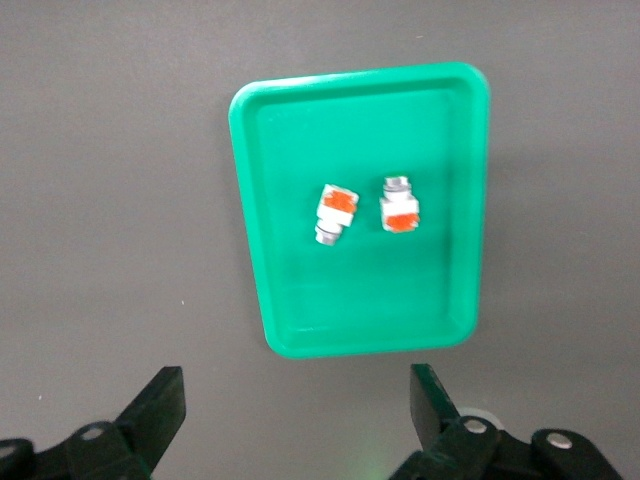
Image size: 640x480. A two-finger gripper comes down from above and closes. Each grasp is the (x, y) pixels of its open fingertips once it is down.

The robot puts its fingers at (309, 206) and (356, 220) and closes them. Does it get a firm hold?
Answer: Yes

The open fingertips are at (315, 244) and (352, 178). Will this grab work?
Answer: Yes

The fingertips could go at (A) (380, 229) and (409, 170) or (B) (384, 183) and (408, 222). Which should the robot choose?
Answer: A

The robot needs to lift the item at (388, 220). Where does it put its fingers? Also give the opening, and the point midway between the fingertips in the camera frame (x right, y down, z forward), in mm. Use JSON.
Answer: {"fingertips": [[371, 201], [422, 198]], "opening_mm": 58, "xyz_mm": [84, -51, 445]}

